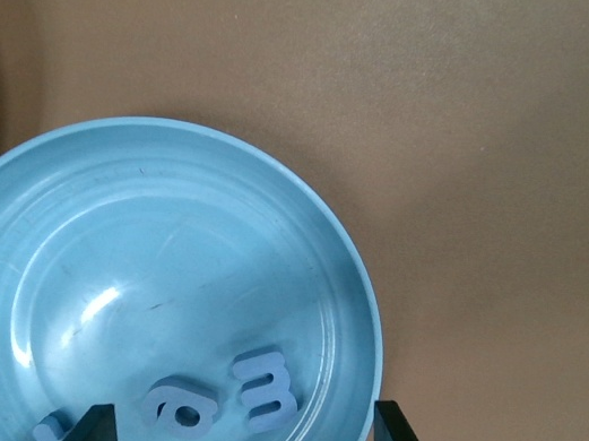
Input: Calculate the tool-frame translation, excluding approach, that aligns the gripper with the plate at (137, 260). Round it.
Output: 5 cm left and 5 cm up
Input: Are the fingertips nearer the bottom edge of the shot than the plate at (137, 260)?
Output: yes
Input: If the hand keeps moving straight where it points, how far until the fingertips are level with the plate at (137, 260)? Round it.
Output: 4 cm
